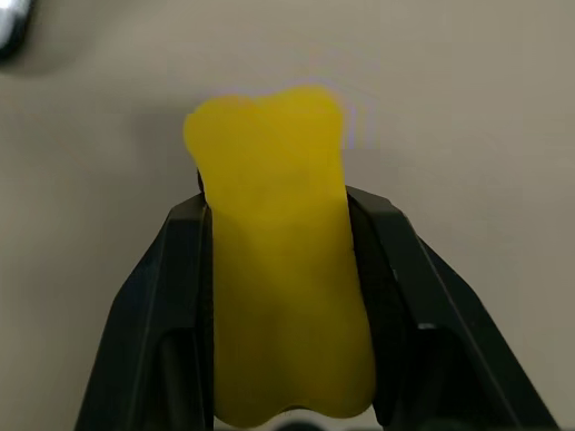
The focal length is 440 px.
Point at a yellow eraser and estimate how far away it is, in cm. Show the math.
Position in the image: (280, 266)
Opposite edges: (261, 97), (297, 407)
Span in pixels = sqrt((297 - 261)^2 + (407 - 97)^2) = 312 px
Physical span ≈ 5.8 cm
Depth = focal length * physical span / span in pixels = 440 * 5.8 / 312 = 8.2 cm
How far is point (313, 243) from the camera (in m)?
0.081
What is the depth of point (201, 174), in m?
0.087
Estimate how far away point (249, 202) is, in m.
0.084
